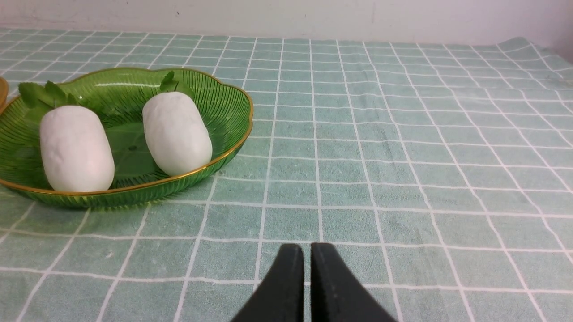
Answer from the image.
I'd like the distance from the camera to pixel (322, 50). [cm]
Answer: 69.4 centimetres
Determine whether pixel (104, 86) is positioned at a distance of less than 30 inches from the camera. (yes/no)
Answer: yes
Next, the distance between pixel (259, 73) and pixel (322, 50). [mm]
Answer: 147 millimetres
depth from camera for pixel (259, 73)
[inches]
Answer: 23.8 inches
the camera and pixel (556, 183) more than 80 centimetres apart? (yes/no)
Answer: no
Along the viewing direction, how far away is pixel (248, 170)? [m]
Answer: 0.404 metres
